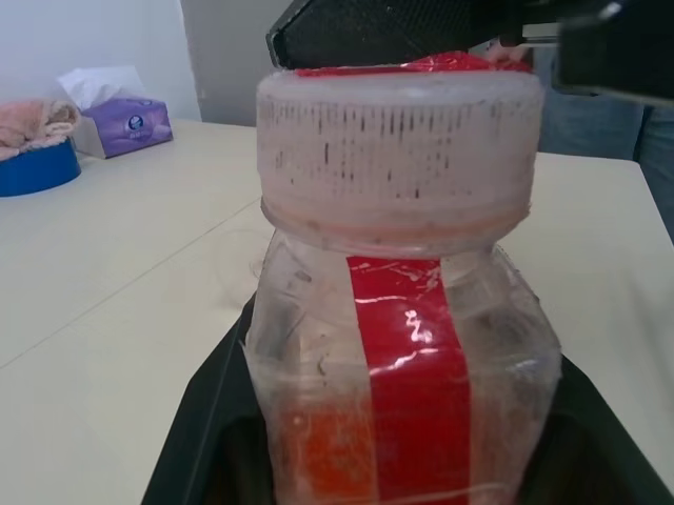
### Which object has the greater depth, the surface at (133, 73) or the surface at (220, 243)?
surface at (133, 73)

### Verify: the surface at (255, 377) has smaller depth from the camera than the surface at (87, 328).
Yes.

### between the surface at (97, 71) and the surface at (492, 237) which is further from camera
surface at (97, 71)

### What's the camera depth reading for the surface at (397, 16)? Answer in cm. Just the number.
8.0

